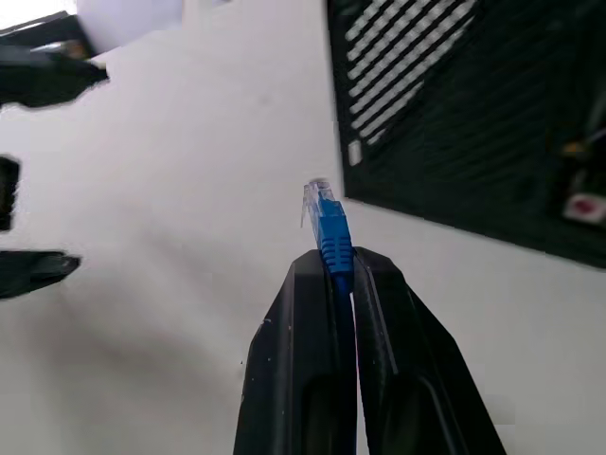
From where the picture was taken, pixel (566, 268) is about 20.3 cm away.
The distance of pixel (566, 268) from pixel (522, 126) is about 8.4 cm.
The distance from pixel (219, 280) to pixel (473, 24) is 19.5 cm.
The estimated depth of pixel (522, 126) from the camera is 18.4 cm.
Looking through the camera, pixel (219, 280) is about 24.0 cm away.
